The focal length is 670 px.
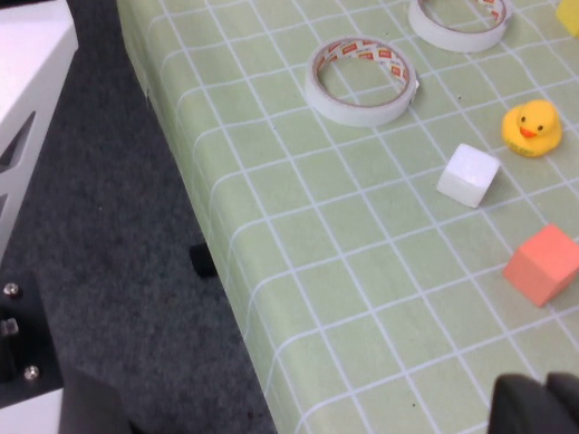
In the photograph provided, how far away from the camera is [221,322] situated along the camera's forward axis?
119.5cm

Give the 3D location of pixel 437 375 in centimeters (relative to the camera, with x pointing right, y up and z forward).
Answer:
(9.9, -10.6, 45.3)

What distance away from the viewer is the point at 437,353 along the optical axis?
46.2 centimetres

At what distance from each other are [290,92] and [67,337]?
759 mm

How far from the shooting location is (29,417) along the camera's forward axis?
0.348m

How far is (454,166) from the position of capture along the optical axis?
1.709 ft

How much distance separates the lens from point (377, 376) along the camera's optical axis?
44.9cm

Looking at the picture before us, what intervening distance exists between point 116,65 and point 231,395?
81.4cm

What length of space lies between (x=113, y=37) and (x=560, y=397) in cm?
159.9

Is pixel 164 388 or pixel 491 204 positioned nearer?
pixel 491 204

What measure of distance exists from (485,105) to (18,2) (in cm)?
40.1

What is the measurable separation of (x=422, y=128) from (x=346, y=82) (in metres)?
0.081

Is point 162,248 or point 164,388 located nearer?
point 164,388

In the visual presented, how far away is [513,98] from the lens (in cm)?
60.1

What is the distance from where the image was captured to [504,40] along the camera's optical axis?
0.641 metres

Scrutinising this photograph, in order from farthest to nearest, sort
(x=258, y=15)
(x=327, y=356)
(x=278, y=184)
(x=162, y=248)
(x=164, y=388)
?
1. (x=162, y=248)
2. (x=164, y=388)
3. (x=258, y=15)
4. (x=278, y=184)
5. (x=327, y=356)

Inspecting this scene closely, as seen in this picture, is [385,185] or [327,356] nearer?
[327,356]

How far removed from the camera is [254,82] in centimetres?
59.2

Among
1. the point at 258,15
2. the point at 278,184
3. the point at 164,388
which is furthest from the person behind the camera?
the point at 164,388

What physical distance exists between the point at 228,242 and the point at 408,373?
0.558 ft

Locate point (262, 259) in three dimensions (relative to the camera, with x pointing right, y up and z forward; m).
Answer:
(-0.020, -0.031, 0.495)

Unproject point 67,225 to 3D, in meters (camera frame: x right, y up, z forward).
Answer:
(-0.426, -0.017, 1.284)

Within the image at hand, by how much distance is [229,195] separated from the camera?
52.6cm
